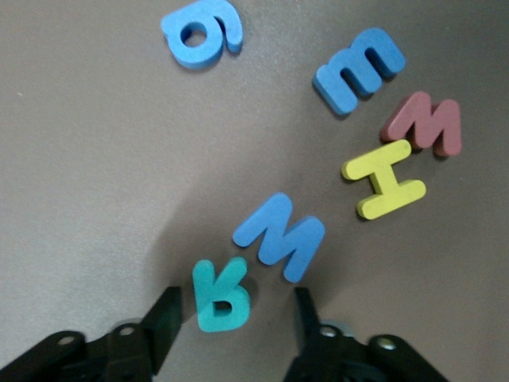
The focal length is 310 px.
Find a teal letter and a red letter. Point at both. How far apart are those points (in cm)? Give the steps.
Teal letter: at (220, 295), depth ≈ 14.6 cm
Red letter: at (423, 124), depth ≈ 14.0 cm
Gap across the image ≈ 12.3 cm
Depth gap = 14.6 - 14.0 = 0.6 cm
Distance = sqrt(gap across the image^2 + depth gap^2) = sqrt(12.3^2 + 0.6^2) = 12.3 cm
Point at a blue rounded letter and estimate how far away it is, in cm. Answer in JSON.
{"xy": [201, 32], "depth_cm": 13.9}
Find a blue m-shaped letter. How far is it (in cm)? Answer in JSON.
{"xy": [358, 70], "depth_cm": 13.7}
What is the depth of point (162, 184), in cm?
14.6
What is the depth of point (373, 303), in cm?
15.6
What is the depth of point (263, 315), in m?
0.15
